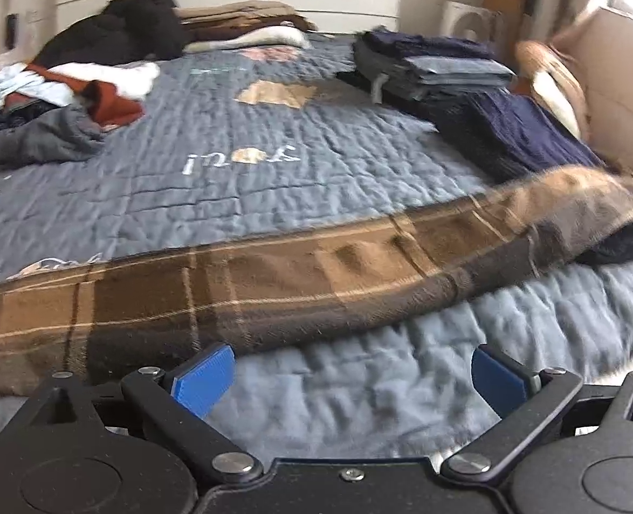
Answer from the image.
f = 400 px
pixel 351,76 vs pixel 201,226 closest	pixel 201,226
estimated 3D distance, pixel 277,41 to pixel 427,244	139.5 centimeters
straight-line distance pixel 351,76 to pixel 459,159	54.9 centimeters
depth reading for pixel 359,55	100.9 centimeters
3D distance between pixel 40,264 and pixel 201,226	22.8 centimeters
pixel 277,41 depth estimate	151.2 centimeters
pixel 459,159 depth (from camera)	70.7 centimeters
